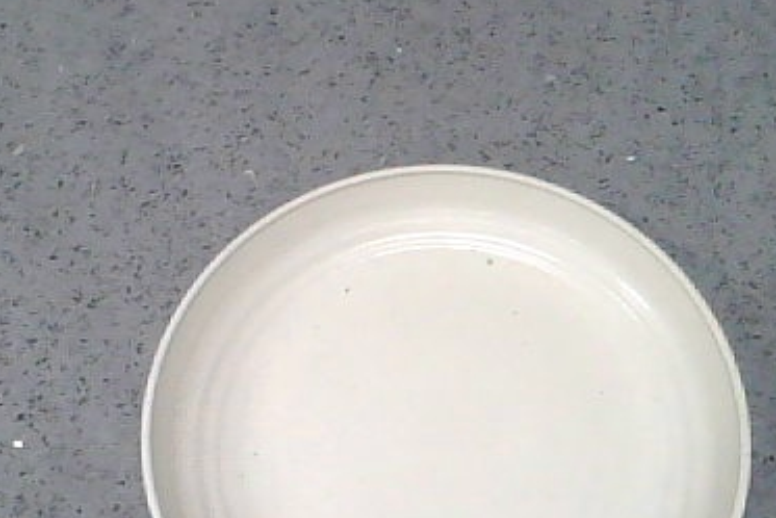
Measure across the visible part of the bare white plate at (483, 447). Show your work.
Actual size ≈ 19.0 cm
Endpoints: (142, 447), (747, 447)
Size in the image = 747 - 142 = 605 px
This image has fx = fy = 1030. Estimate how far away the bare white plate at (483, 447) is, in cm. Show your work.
Depth = focal length × actual size / size in the image = 1030 × 19.0 / 605 = 32.3 cm
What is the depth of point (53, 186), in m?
0.40
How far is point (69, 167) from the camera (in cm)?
40.5
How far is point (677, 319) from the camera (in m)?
0.36
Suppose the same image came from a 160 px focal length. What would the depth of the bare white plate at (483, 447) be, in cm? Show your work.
Depth = focal length × actual size / size in the image = 160 × 19.0 / 605 = 5.0 cm
